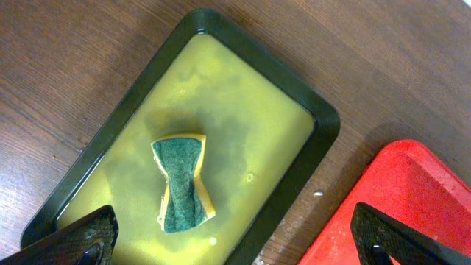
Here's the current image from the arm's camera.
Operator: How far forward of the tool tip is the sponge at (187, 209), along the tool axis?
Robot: About 10.4 centimetres
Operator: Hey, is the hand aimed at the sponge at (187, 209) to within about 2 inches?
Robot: No
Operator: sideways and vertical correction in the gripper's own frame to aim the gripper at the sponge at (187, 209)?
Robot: Left by 4.7 centimetres / down by 9.6 centimetres
